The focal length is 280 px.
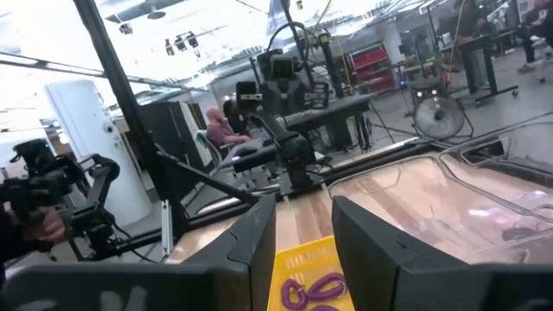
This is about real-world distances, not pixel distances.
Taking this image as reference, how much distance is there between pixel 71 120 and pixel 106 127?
425 millimetres

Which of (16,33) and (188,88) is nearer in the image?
(16,33)

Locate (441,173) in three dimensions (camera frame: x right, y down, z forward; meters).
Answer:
(0.353, 0.033, 0.603)

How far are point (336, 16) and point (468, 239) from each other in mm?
4380

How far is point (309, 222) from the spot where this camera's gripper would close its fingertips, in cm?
50.2

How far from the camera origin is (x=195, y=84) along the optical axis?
14.208 ft

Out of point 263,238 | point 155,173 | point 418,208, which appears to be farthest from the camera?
point 155,173

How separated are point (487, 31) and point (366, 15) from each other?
1.793m

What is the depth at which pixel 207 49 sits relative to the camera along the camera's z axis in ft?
13.872

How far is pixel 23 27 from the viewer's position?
3.278 m

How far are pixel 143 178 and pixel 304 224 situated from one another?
4.299 meters

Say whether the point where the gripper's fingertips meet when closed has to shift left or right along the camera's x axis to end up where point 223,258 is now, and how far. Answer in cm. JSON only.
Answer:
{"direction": "left", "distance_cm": 2.2}

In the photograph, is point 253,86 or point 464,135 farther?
point 464,135

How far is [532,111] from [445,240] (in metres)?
3.936

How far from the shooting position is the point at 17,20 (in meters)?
3.242

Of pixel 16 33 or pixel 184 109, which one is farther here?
pixel 184 109

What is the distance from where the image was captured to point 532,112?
3163mm

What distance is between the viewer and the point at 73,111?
138.87 inches

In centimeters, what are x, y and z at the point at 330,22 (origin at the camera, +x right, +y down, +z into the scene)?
(77.8, -201.1, 413.0)

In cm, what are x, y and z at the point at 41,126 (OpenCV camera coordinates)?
(-305.8, -40.5, 358.1)

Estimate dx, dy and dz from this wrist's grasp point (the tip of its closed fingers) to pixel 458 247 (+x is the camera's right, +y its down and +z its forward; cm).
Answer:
(23.2, 10.2, 26.4)

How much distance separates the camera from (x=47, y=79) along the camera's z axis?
3.533 m

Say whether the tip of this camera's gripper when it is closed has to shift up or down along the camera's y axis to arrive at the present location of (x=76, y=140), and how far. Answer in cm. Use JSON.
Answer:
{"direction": "up", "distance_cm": 24.0}

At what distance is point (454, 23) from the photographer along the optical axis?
409.1cm

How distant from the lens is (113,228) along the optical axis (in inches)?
33.02

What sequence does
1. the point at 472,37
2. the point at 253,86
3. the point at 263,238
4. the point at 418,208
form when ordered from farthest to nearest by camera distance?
the point at 472,37 → the point at 253,86 → the point at 418,208 → the point at 263,238

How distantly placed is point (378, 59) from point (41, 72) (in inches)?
180.03
